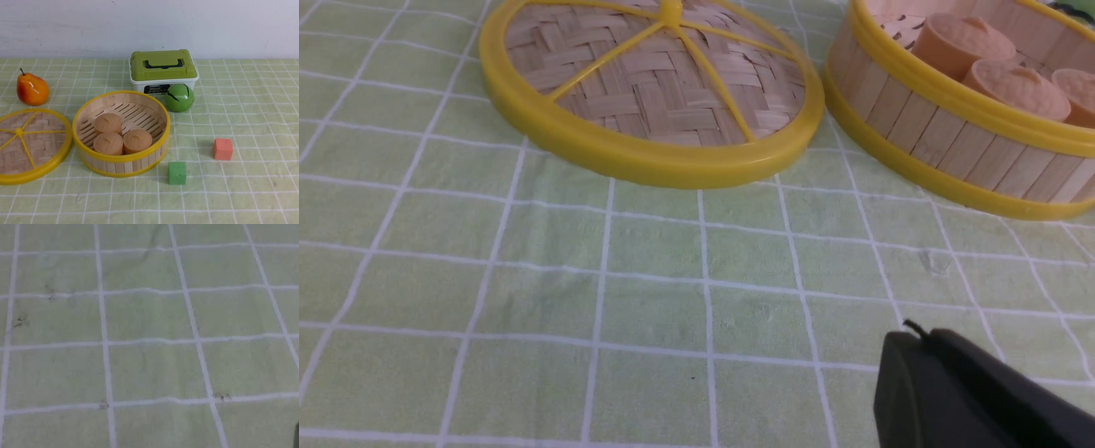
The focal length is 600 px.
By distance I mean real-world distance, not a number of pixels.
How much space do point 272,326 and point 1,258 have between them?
0.534 ft

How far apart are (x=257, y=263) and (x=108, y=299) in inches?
3.73

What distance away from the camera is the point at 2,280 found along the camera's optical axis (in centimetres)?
34.1

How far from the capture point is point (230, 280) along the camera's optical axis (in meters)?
0.345

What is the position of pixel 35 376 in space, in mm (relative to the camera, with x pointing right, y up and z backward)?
(-54, -19, -287)

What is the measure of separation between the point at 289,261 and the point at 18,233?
6.65 inches

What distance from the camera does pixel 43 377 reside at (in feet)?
0.939

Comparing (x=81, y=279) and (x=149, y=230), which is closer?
(x=81, y=279)

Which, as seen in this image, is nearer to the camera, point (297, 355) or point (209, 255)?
point (297, 355)

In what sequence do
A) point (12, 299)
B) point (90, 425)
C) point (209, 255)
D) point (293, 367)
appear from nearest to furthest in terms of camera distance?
point (90, 425) → point (293, 367) → point (12, 299) → point (209, 255)

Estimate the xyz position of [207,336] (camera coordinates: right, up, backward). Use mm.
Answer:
(30, 0, -310)

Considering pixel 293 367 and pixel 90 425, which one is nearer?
pixel 90 425

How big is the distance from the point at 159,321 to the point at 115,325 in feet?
0.077

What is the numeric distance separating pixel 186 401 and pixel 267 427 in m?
0.038

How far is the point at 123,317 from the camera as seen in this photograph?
31.9 cm

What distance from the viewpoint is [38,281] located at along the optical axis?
340 millimetres

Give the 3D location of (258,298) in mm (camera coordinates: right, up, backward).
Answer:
(61, 21, -334)

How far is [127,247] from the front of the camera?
1.203ft

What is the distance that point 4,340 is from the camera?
0.999 feet

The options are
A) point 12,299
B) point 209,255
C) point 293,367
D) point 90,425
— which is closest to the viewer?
point 90,425

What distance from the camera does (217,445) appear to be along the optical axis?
0.259m

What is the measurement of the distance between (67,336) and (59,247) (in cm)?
8.0

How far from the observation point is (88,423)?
0.267 m
